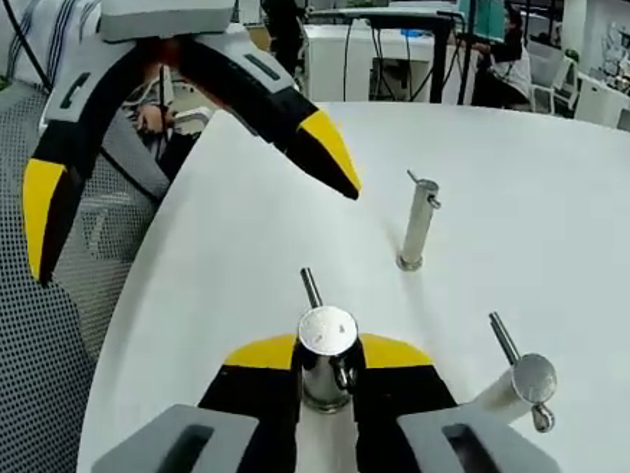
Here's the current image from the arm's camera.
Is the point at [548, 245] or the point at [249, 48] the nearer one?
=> point at [249, 48]
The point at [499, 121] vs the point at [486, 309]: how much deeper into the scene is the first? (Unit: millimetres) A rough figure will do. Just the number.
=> 264
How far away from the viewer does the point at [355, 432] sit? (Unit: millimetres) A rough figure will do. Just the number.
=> 123
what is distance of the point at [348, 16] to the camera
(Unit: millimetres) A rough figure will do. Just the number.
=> 412
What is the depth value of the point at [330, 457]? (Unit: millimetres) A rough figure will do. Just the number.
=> 113
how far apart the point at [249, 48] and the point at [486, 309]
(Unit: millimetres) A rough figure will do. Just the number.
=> 220
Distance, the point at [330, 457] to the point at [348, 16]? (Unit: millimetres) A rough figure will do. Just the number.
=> 560
